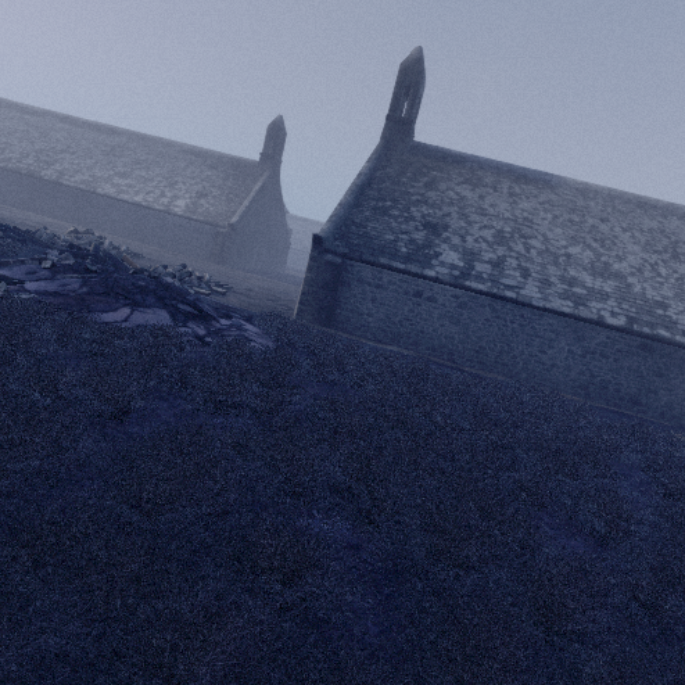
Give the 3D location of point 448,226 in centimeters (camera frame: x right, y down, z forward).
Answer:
(439, -474, 1813)

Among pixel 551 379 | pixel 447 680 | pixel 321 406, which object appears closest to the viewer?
pixel 447 680

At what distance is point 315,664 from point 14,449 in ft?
9.87

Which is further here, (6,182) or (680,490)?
(6,182)

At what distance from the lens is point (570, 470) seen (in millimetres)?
6191

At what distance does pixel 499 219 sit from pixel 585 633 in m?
17.6

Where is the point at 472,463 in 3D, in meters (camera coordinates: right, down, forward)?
(1.71, 1.59, 5.67)

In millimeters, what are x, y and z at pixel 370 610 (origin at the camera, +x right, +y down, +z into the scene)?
(213, 1960, 3167)

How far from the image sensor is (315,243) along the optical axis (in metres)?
16.8

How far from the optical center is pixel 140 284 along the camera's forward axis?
1147cm

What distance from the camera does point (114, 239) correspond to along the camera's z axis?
3317 centimetres

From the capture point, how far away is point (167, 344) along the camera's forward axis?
8.18m

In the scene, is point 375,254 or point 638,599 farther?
point 375,254

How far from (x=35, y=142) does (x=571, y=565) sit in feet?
164

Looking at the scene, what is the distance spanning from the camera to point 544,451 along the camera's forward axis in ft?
22.6

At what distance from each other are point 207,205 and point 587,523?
35.9 metres

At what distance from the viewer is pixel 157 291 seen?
37.4 ft

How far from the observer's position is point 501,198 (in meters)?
19.5

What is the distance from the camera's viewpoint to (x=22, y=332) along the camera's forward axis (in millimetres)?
6818

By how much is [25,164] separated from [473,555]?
153ft

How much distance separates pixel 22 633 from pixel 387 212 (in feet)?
58.8

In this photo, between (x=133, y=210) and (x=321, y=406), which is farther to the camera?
(x=133, y=210)

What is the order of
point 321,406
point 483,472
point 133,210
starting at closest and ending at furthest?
point 483,472 < point 321,406 < point 133,210
